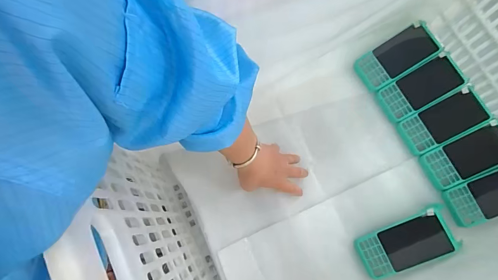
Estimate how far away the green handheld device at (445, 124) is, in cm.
60.2
